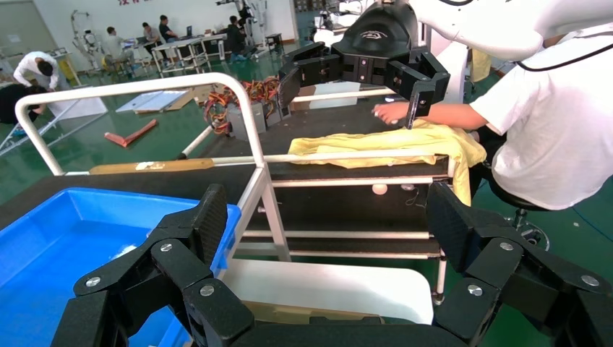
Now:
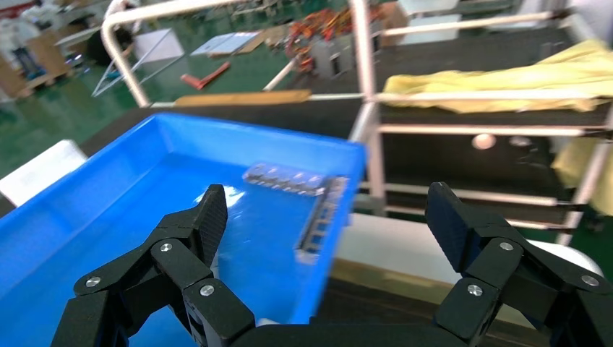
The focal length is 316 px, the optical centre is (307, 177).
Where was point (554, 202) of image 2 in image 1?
[430, 235]
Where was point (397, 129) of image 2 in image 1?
[300, 183]
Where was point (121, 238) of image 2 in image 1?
[28, 300]
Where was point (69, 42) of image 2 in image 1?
out of view
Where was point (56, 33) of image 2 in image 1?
out of view
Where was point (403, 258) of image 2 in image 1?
[292, 294]
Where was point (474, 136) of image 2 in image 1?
[373, 184]
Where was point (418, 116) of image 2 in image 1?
[314, 173]
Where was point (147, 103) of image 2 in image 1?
[60, 173]
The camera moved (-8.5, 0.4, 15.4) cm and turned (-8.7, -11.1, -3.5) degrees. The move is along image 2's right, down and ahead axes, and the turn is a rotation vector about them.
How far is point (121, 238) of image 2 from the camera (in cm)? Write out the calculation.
Match in image 1: (28, 300)
Lens distortion: small
Corrected for the turn = (28, 300) rotated by (8.7, 11.1, 3.5) degrees = (126, 223)
Parallax in y = 223 - 238 = -15 px
Pixels from centre = 223 - 177 = 46 px
Depth = (focal length * move down - pixels from centre * move ahead) / parallax = (316 * 0.4 - 46 * 15.4) / (-15) = (126.4 - 708.4) / (-15) = -582 / (-15) = 38.8 cm
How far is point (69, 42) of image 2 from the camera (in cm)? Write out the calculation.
Match in image 1: out of view, so can't triangulate
Depth: about 437.4 cm
